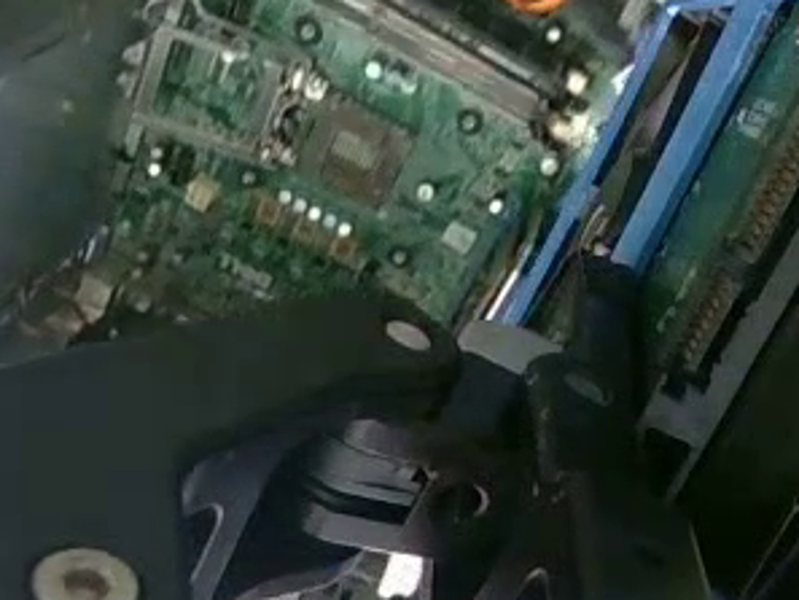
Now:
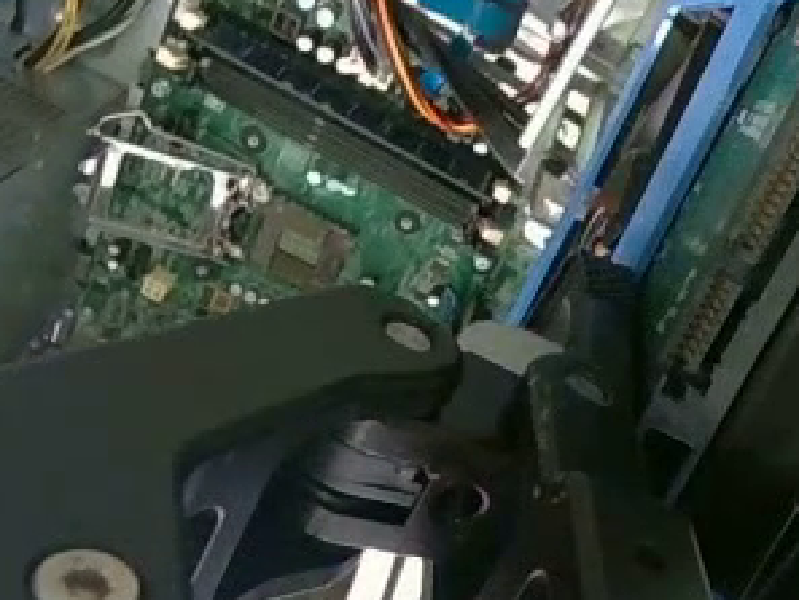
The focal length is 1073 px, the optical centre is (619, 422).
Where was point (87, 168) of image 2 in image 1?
[132, 55]
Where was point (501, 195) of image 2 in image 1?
[575, 85]
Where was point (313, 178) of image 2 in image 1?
[372, 72]
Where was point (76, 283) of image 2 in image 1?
[112, 196]
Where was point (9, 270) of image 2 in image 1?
[49, 160]
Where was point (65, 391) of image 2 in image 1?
on the gripper
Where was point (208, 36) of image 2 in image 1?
out of view
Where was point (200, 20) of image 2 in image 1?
out of view
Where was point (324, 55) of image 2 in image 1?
out of view
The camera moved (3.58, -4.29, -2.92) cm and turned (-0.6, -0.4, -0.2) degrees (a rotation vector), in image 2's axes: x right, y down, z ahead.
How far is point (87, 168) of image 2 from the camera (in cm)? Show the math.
Match in image 1: (132, 55)
Lens distortion: small
Corrected for the turn = (132, 55) rotated by (0.6, 0.4, 0.2) degrees = (141, 42)
Disparity in y = 42 - 168 = -126 px
Pixels from centre = 42 - 422 = -380 px
Depth = (focal length * move down - pixels from centre * move ahead) / disparity = (1073 * (-4.29) - (-380) * (-2.92)) / (-126) = (-4603.17 - 1109.6) / (-126) = -5712.77 / (-126) = 45.3 cm
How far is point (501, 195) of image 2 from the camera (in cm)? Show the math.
Match in image 1: (575, 85)
Lens distortion: small
Corrected for the turn = (575, 85) rotated by (0.6, 0.4, 0.2) degrees = (584, 73)
Disparity in y = 73 - 195 = -122 px
Pixels from centre = 73 - 422 = -349 px
Depth = (focal length * move down - pixels from centre * move ahead) / disparity = (1073 * (-4.29) - (-349) * (-2.92)) / (-122) = (-4603.17 - 1019.08) / (-122) = -5622.25 / (-122) = 46.1 cm
